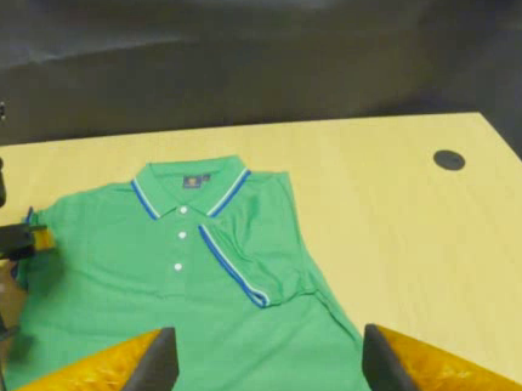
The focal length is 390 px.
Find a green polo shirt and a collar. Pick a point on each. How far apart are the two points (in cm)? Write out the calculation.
Green polo shirt: pixel (179, 255), depth ≈ 46.3 cm
Collar: pixel (162, 179), depth ≈ 58.7 cm
Offset across the image ≈ 11.6 cm
Depth offset = 58.7 − 46.3 = 12.4 cm
Total distance = √(offset across the image² + depth offset²) = √(11.6² + 12.4²) = 17.0 cm
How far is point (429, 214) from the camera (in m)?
0.504
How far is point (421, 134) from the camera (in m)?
0.674
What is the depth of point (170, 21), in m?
0.562
